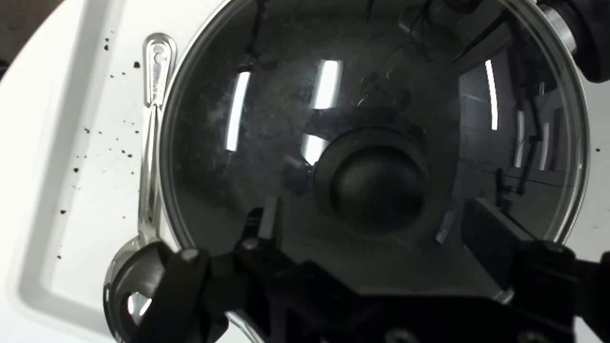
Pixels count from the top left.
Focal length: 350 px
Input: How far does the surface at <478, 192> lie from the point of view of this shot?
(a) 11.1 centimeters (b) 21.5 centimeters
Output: b
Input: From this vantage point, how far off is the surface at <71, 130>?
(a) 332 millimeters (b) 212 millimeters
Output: a
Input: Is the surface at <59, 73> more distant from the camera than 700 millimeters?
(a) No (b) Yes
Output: a
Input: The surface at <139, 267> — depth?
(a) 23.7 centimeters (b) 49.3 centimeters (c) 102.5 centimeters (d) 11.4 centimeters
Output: a
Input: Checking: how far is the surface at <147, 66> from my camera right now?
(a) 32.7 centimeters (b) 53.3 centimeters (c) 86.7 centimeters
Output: a
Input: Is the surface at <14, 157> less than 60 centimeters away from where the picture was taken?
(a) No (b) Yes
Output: b
